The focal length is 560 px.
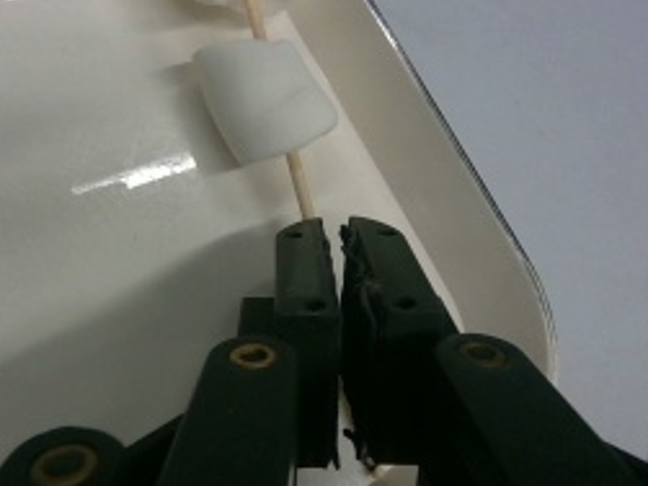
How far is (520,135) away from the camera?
160 millimetres

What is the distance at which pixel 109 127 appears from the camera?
0.353ft

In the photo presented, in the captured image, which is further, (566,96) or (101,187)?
(566,96)

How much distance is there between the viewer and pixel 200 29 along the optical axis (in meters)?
0.124

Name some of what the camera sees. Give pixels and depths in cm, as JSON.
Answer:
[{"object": "thin wooden skewer", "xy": [300, 187], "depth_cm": 11.4}]

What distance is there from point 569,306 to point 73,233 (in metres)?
0.119

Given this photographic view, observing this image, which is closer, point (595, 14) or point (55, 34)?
point (55, 34)

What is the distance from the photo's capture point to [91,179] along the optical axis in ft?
0.337

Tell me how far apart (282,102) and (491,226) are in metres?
0.050

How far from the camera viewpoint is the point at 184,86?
0.386 feet

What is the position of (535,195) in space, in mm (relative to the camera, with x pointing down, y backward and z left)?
(-13, -155, -56)

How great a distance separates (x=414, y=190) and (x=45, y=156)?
7.6 cm

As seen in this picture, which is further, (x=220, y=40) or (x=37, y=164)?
(x=220, y=40)

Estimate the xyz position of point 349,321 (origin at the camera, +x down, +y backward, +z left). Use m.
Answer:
(0.012, -0.086, -0.004)

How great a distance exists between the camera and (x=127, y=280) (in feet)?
0.326

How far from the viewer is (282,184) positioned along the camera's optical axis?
12.0 cm

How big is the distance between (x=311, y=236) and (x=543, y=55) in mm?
120

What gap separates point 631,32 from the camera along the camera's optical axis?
20.2 centimetres
